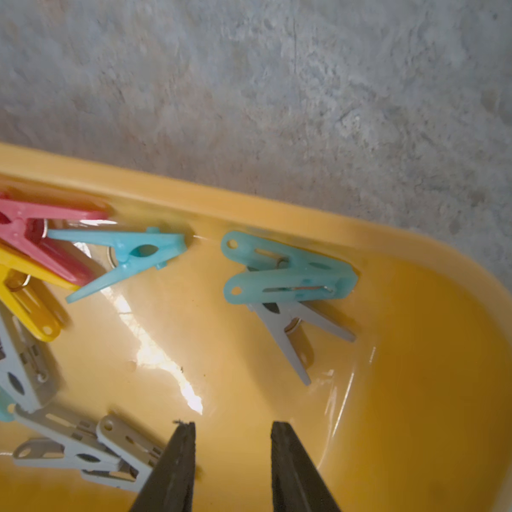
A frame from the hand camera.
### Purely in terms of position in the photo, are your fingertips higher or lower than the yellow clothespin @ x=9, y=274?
lower

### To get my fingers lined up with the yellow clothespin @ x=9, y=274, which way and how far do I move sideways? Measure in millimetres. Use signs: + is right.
-97

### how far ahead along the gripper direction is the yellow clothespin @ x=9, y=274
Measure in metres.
0.045

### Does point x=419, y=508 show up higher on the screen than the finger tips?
no

